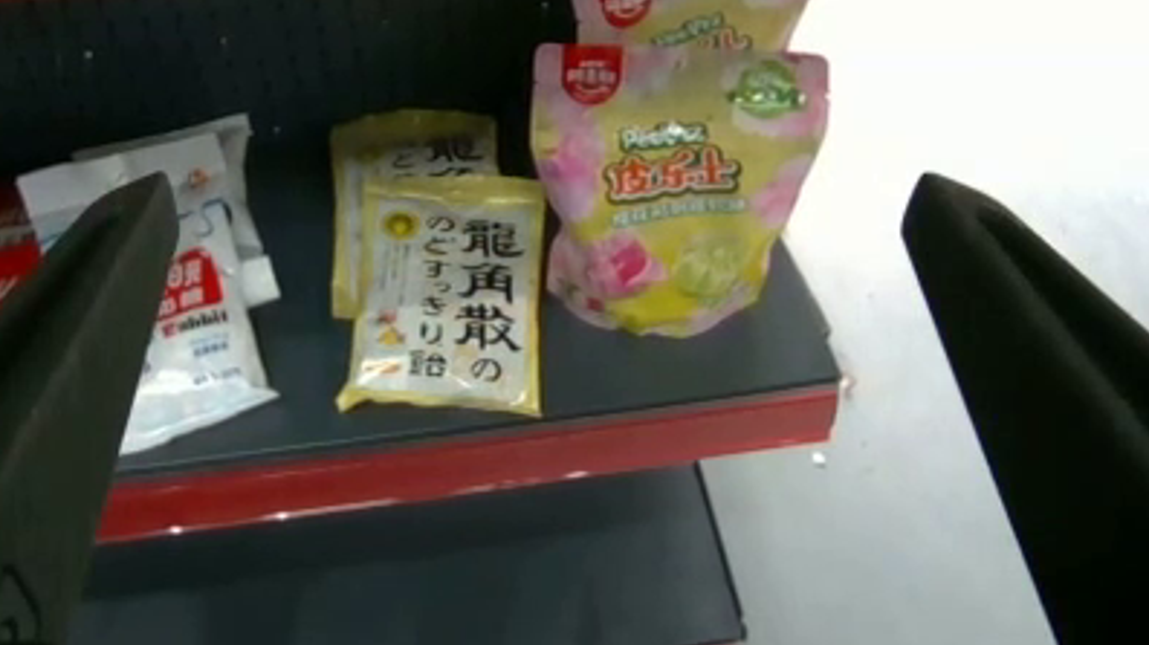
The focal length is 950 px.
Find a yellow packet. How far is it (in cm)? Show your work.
Pixel: (444, 336)
Edges: (366, 291), (540, 297)
Size in pixels = sqrt((540 - 366)^2 + (297 - 291)^2) = 174 px
Real size: about 12.0 cm
Depth = focal length * real size / size in pixels = 950 * 12.0 / 174 = 65.5 cm
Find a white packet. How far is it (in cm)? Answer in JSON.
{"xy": [206, 374], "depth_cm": 62.2}
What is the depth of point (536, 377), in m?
0.631
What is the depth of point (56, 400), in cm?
8.9
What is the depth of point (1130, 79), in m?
1.525
